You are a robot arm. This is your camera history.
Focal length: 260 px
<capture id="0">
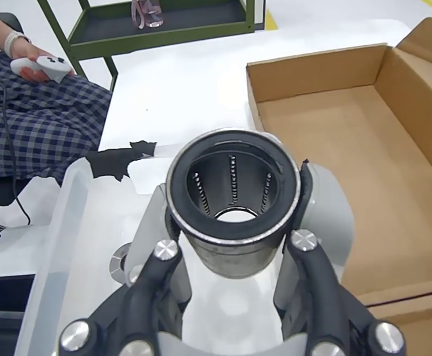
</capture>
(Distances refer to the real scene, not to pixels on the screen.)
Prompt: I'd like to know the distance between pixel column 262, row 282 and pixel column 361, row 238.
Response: 11.4 cm

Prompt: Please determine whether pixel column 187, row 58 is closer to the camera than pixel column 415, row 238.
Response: no

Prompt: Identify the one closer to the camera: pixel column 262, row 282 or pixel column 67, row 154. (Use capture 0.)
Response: pixel column 262, row 282

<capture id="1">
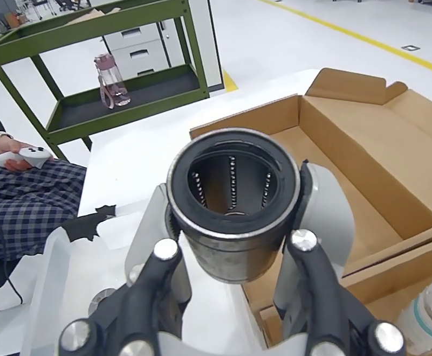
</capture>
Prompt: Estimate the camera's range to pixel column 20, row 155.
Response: 68.0 cm

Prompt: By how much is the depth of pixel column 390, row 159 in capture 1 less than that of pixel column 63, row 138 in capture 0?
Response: 24.2 cm

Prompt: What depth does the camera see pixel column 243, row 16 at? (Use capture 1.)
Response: 352.5 cm

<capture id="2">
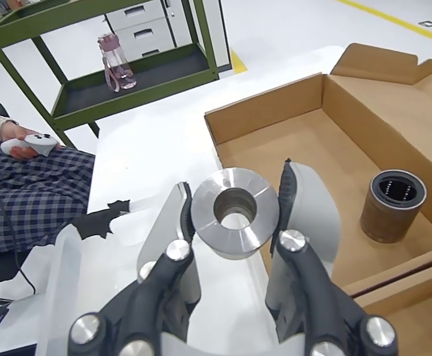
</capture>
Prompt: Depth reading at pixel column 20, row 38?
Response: 78.6 cm

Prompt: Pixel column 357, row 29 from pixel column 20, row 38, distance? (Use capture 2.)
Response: 228.0 cm

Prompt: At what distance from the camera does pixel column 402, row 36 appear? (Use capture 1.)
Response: 220.4 cm

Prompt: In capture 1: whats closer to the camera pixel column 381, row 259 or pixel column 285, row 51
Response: pixel column 381, row 259

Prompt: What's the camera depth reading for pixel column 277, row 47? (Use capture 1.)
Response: 248.1 cm

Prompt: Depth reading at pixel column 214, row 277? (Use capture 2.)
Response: 30.7 cm

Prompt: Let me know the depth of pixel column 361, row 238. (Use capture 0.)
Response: 25.5 cm

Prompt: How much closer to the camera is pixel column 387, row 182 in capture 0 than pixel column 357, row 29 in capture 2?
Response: 172.5 cm

